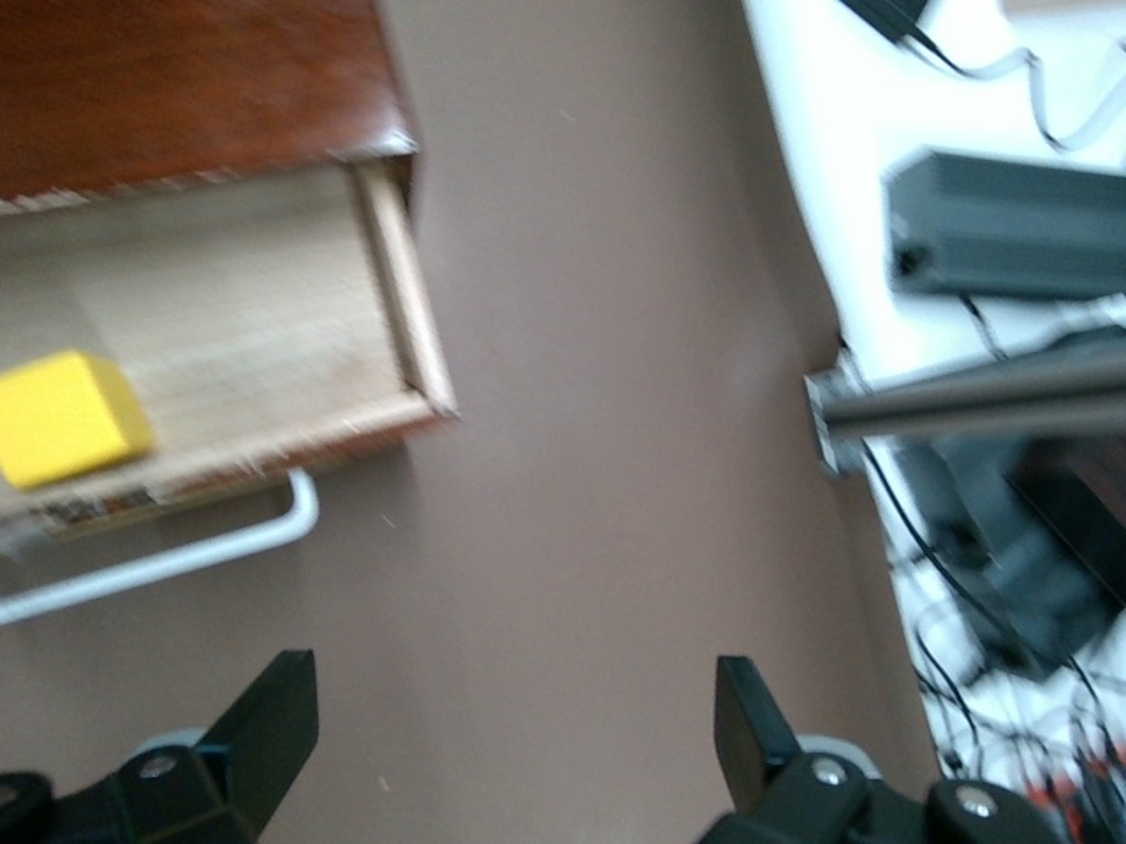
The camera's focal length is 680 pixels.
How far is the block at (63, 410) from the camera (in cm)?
30.2
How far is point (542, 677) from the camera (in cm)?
51.6
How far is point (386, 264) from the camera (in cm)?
35.7
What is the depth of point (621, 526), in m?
0.539
